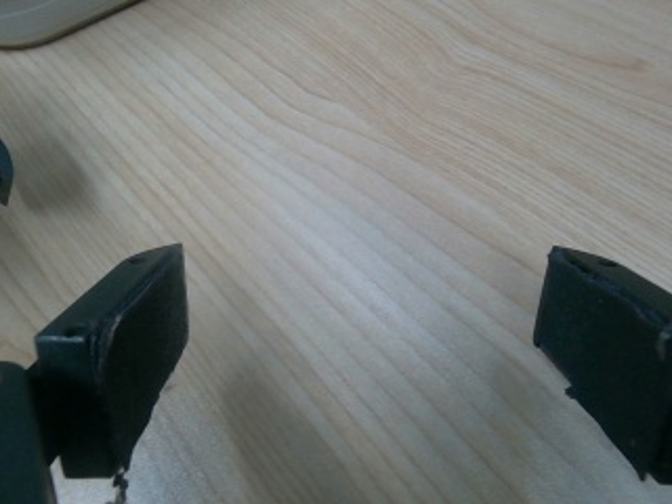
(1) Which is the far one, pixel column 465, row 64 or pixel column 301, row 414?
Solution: pixel column 465, row 64
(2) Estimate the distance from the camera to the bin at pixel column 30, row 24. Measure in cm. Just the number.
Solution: 18.4
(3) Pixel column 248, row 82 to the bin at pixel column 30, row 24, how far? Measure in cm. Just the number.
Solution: 10.0
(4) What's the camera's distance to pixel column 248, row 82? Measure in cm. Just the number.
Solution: 17.5
